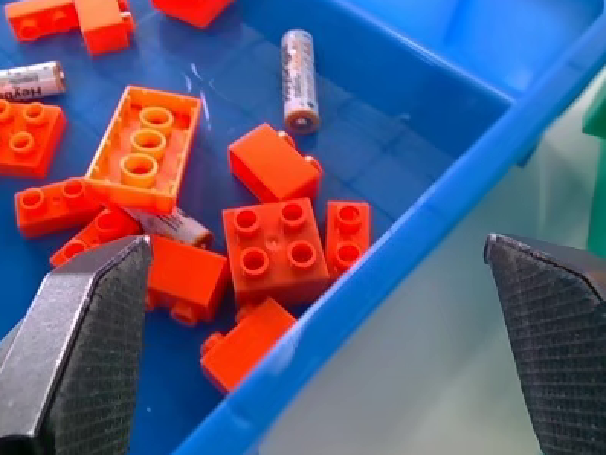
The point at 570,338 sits 8.1 cm from the camera.
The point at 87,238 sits 19.9 cm from the camera.
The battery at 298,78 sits 24.4 cm from the camera.
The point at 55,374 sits 6.0 cm from the camera.
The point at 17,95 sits 23.5 cm from the camera.
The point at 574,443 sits 8.0 cm from the camera.
